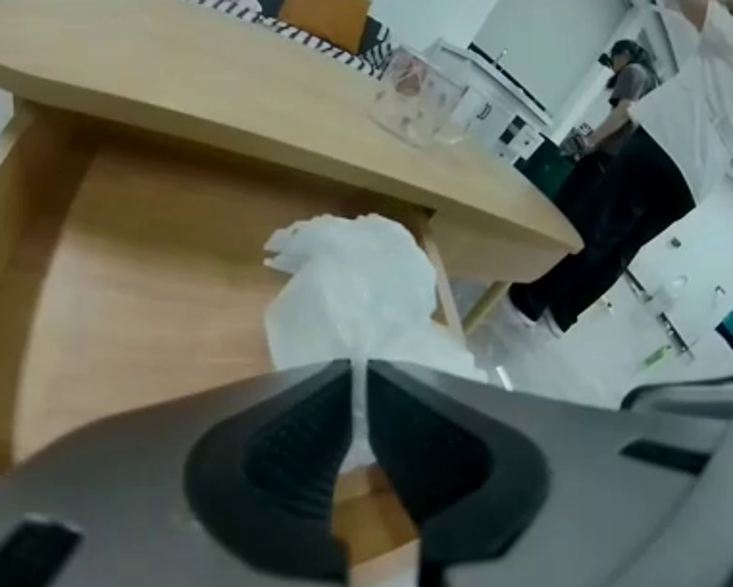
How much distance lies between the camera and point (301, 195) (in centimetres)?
28.5

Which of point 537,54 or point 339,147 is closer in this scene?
point 339,147

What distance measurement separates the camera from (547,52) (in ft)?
6.140

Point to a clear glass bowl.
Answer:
(422, 95)

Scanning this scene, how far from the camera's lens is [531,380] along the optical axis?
93.7cm

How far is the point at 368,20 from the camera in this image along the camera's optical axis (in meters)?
1.309

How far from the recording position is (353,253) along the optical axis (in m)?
0.126

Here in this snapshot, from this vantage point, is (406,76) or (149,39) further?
(406,76)

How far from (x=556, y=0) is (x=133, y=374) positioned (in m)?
3.391

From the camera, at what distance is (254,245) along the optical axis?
237mm

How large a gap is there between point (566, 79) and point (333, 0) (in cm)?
262.3

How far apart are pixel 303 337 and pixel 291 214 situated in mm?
173

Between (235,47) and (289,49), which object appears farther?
(289,49)

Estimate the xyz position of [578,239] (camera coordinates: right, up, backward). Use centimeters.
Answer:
(40.2, 8.3, -47.8)

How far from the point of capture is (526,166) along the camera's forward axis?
2.430m

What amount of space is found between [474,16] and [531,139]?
108.7cm

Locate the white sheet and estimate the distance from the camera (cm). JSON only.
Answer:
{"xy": [354, 287], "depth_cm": 12.7}

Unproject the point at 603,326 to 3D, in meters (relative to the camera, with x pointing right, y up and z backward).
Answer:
(1.553, -0.294, -1.671)

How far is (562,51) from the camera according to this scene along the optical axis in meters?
1.868
